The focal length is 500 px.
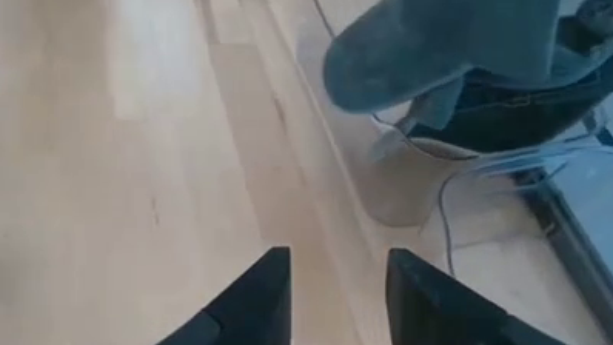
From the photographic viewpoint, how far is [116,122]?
1.366ft

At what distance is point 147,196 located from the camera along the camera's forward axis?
381 millimetres

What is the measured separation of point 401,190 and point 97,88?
0.28m

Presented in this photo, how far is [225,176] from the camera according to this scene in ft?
1.33

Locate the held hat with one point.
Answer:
(496, 5)

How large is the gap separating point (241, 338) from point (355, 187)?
0.36 m

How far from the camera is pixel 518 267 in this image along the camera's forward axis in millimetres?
403

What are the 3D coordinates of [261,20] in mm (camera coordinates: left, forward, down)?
(47, 524, -156)

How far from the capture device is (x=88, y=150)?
0.40 meters

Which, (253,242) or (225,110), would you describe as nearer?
(253,242)

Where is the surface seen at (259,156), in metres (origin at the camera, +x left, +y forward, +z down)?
(0.040, 0.422, -0.013)

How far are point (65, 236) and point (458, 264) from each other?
296mm

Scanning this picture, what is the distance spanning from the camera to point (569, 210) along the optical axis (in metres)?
0.42

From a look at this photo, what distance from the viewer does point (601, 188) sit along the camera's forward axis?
431mm

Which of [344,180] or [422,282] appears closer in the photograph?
[422,282]

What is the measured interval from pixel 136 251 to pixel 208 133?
0.401 ft

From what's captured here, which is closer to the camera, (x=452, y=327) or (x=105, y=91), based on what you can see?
(x=452, y=327)

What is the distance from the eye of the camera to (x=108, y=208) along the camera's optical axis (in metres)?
0.37
